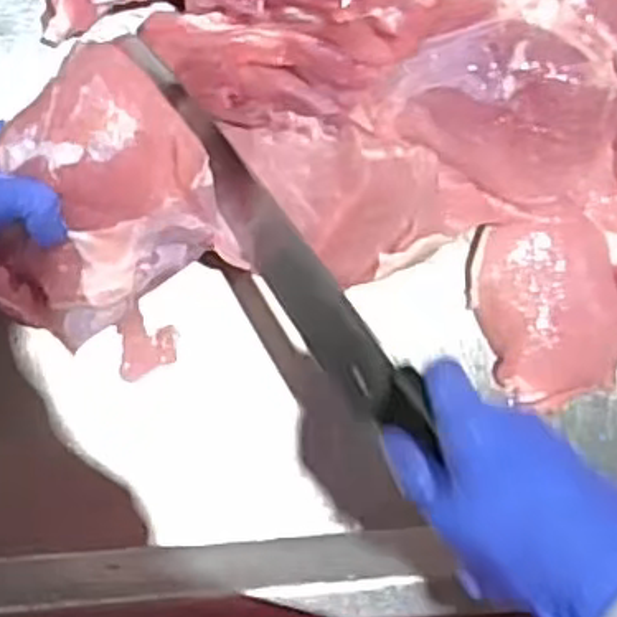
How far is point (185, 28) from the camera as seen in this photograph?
0.566 meters

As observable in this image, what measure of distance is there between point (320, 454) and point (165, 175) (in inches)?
8.89

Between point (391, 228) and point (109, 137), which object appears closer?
point (109, 137)

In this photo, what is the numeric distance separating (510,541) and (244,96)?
26.9 cm

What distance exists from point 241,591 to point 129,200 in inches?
9.97

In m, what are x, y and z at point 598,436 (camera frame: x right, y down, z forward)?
(0.183, 0.081, 0.675)

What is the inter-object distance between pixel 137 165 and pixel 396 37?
0.169 meters

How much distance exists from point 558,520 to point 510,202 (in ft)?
0.830

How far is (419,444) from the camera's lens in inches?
18.81

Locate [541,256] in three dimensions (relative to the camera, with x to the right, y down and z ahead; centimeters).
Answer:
(14.3, -3.4, 63.9)

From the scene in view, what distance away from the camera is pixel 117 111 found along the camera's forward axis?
1.508 feet

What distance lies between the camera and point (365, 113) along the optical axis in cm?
58.8

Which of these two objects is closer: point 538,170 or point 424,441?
point 424,441

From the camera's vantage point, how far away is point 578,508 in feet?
1.358

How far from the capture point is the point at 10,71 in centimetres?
56.8

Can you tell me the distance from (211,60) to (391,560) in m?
0.319

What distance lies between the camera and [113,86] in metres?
0.462

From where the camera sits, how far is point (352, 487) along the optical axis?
24.36 inches

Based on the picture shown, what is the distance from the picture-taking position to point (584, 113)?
59.1 cm

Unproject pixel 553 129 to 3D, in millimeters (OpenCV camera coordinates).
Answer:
(140, -105, 589)

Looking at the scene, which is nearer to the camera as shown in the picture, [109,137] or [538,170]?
[109,137]
